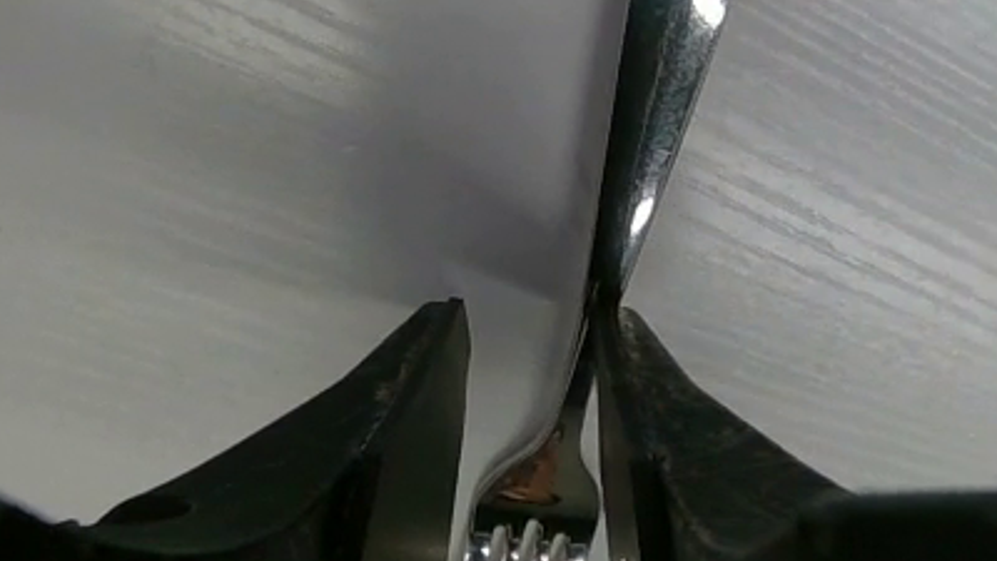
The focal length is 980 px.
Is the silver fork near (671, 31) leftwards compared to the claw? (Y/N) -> N
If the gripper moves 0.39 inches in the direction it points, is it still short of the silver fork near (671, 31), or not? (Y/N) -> Y
